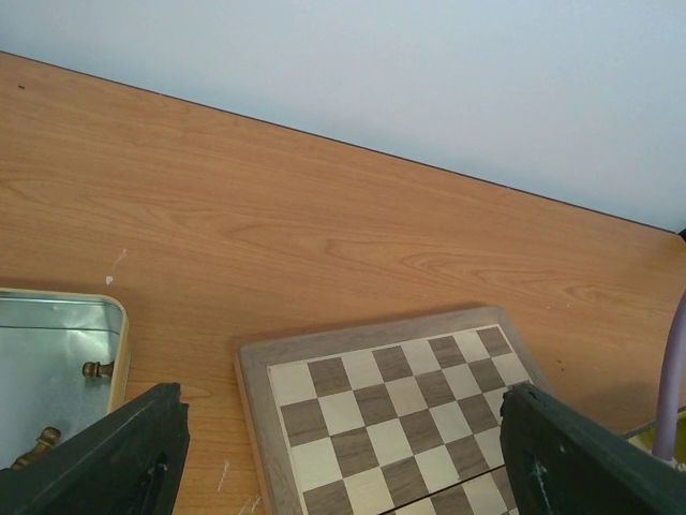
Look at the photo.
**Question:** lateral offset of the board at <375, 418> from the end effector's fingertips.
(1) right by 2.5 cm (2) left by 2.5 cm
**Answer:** 1

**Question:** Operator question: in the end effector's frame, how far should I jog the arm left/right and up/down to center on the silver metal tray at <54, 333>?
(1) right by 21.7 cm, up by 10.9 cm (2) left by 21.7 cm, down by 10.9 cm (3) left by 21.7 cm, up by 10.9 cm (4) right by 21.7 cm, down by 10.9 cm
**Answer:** 2

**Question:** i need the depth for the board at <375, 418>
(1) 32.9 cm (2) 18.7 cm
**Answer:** 1

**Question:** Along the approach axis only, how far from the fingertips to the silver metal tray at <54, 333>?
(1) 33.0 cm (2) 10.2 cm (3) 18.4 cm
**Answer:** 3

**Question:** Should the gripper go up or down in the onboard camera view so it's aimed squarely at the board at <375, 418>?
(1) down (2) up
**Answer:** 1

